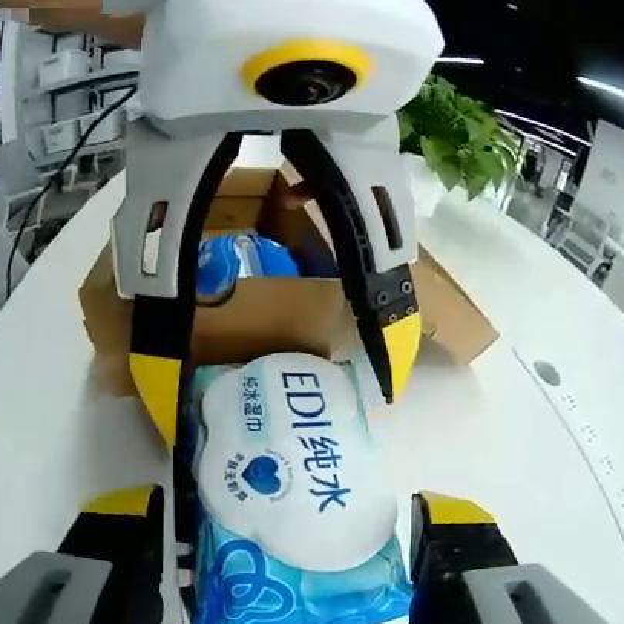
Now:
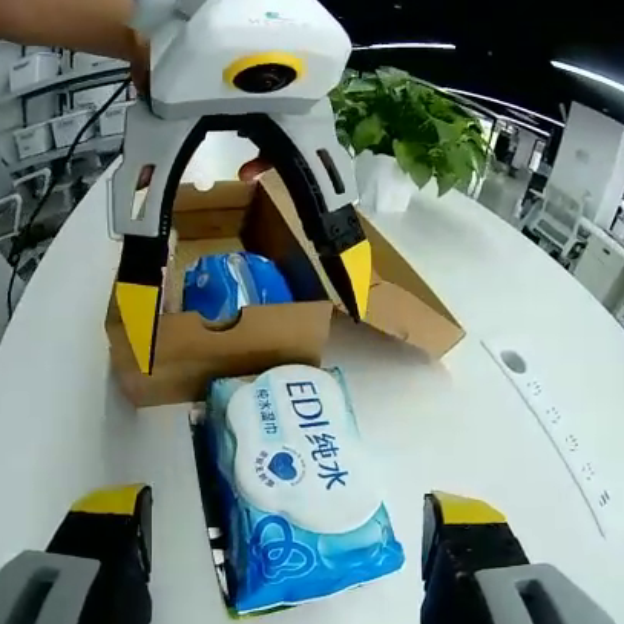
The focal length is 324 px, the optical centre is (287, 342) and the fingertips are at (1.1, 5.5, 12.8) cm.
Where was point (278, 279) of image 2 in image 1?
[288, 263]
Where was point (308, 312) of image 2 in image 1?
[316, 289]
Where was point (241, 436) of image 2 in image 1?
[214, 431]
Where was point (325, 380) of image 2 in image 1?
[332, 373]
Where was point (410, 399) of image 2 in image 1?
[434, 401]
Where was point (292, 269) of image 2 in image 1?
[304, 251]
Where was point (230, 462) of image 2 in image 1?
[197, 463]
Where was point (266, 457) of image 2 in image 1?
[241, 461]
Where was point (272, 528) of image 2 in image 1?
[239, 555]
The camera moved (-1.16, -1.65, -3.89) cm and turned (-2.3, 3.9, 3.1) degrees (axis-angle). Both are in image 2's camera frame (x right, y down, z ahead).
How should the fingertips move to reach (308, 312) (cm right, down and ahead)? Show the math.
Same point in image 1: (316, 289)
Lens distortion: small
Corrected for the turn = (316, 289) rotated by (2.3, -3.9, -3.1) degrees = (291, 275)
Disparity in y = 275 - 312 = -37 px
Pixels from centre = 275 - 342 = -67 px
Depth = (focal length × move down - pixels from centre × move ahead) / disparity = (324 × (-1.65) - (-67) × (-3.89)) / (-37) = (-534.6 - 260.63) / (-37) = -795.23 / (-37) = 21.5 cm
Right of the camera = (x - centre x) × depth / focal length = (308 - 287) × 21.5 / 324 = 1.4 cm
Down from the camera = (y - centre y) × depth / focal length = (312 - 342) × 21.5 / 324 = -2.0 cm
From the fingertips = (right, down, depth) - fingertips = (1.4, -2.0, 21.5) - (1.1, 5.5, 12.8) = (0.3, -7.5, 8.7) cm
Between the fingers? no
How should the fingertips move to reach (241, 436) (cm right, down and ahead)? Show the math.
Same point in image 1: (214, 431)
Lens distortion: small
Corrected for the turn = (214, 431) rotated by (2.3, -3.9, -3.1) degrees = (196, 423)
Disparity in x = 196 - 241 = -45 px
Pixels from centre = 196 - 287 = -91 px
Depth = (focal length × move right - pixels from centre × move ahead) / disparity = (324 × (-1.16) - (-91) × (-3.89)) / (-45) = (-375.84 - 353.99) / (-45) = -729.83 / (-45) = 16.2 cm
Right of the camera ≈ -2.4 cm
Down from the camera ≈ 4.9 cm
From the fingertips = (right, down, depth) - fingertips = (-2.4, 4.9, 16.2) - (1.1, 5.5, 12.8) = (-3.5, -0.6, 3.4) cm
Between the fingers? no
